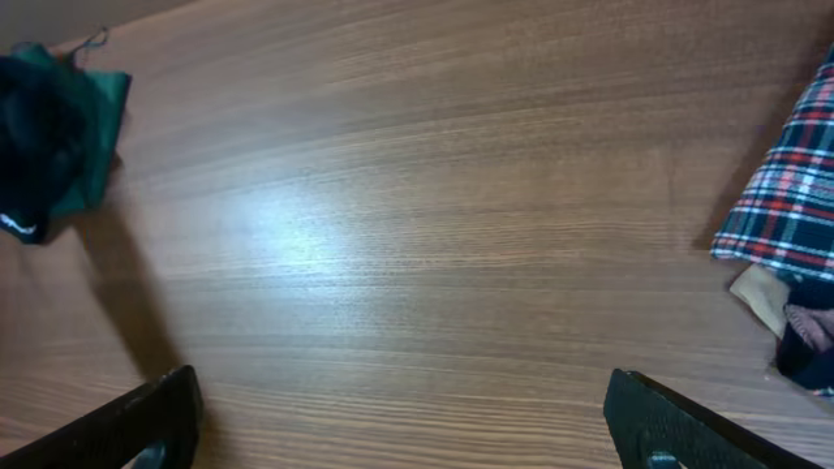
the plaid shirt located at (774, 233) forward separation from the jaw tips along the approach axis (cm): 20.7
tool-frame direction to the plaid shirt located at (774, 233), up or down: down
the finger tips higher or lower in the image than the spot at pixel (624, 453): higher
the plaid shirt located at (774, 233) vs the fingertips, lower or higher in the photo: higher
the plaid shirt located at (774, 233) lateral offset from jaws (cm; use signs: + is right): +26.2
